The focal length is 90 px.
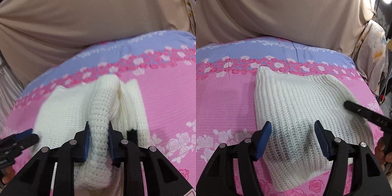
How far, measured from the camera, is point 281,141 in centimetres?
11.6

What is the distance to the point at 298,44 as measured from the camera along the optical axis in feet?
1.726

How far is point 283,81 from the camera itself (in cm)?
18.9

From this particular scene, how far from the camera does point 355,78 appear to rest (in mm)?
500

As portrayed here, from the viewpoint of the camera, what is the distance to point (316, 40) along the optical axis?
1.724 feet

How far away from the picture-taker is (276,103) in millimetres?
149

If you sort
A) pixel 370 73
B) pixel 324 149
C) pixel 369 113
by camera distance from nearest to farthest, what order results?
pixel 324 149 < pixel 369 113 < pixel 370 73

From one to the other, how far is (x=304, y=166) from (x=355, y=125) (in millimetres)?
116

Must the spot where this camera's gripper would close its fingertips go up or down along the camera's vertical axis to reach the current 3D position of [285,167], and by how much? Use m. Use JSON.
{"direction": "down", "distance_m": 0.061}

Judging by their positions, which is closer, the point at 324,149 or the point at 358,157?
the point at 358,157

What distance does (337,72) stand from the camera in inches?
17.37

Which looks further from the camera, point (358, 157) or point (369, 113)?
point (369, 113)

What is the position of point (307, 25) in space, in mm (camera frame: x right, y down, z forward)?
(83, -433, 424)

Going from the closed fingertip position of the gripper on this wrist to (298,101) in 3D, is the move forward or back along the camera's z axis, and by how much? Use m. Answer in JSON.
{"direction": "forward", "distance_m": 0.031}

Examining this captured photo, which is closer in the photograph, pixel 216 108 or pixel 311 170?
pixel 311 170

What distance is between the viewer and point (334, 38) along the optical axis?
1.679 feet

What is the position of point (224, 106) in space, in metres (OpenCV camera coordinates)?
(-0.161, 0.020, 0.172)

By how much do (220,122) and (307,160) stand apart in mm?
183

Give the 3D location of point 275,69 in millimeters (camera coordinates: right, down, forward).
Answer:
(-63, -99, 308)

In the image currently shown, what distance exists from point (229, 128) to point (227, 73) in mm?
182

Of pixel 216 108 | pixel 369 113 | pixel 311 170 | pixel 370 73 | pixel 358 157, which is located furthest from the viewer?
pixel 370 73

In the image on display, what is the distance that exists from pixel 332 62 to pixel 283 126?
50.1 centimetres

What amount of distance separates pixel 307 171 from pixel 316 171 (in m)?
0.014

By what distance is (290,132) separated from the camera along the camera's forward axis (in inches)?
4.85

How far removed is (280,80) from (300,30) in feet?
1.489

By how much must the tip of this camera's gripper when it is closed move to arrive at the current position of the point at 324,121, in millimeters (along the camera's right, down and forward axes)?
(54, 4, 16)

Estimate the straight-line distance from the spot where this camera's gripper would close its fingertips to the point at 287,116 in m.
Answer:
0.012
